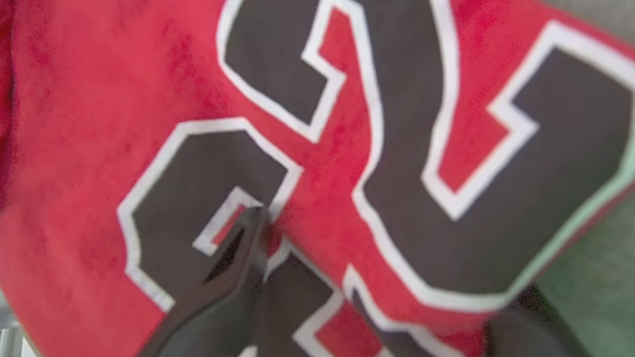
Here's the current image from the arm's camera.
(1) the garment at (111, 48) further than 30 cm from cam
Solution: Nope.
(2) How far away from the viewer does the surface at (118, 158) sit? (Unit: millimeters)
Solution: 130
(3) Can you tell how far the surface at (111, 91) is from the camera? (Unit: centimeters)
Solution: 13
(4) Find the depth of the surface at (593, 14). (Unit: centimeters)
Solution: 6
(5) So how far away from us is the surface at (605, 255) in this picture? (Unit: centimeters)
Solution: 7
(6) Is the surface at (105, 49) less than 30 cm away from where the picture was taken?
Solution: Yep.
